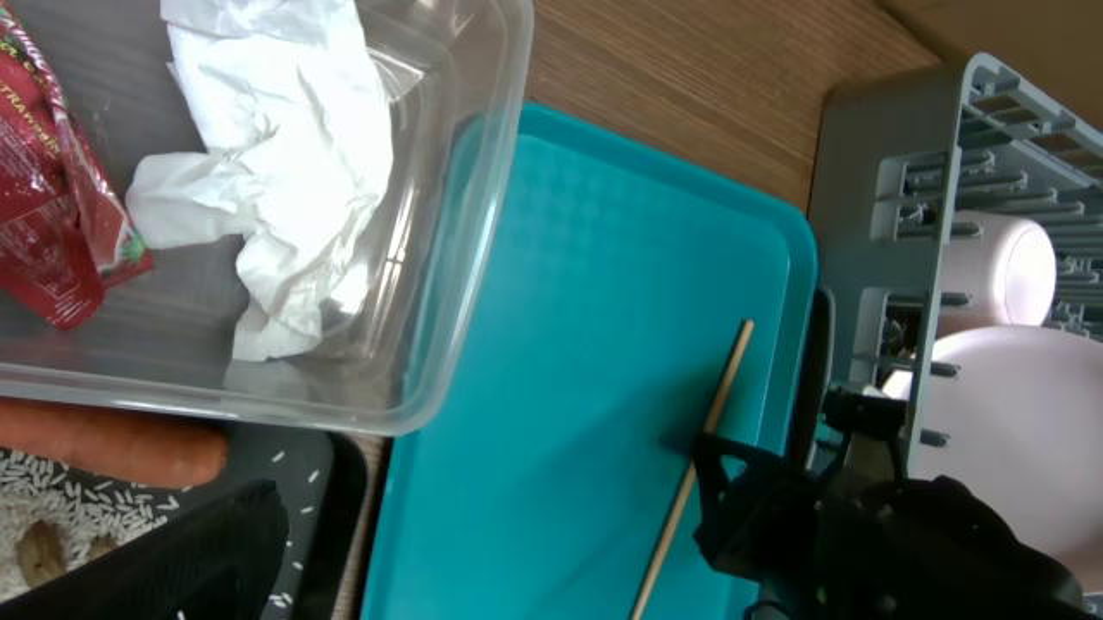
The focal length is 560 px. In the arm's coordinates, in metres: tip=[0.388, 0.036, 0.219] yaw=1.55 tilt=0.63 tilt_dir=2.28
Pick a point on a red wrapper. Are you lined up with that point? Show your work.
Red wrapper: pixel (71, 241)
Spot straight below the gripper: (347, 354)
Offset right in the picture ≈ -0.106 m
Offset up in the picture ≈ 0.052 m
Picture right, in the arm's axes = (cos(yaw), sin(yaw)) = (cos(1.55), sin(1.55)) = (0.021, 1.000)
Picture up, in the arm's axes = (-sin(yaw), cos(yaw)) = (-1.000, 0.021)
Move = offset right × picture right + offset up × picture up = -0.106 × (0.021, 1.000) + 0.052 × (-1.000, 0.021) = (-0.054, -0.105) m
Target = tip + move = (0.388, 0.036) + (-0.054, -0.105) = (0.334, -0.069) m
Length of the move = √((-0.054)² + (-0.105)²) = 0.118 m
Lined up (within 0.02 m)? 0.118 ≥ 0.02, so no
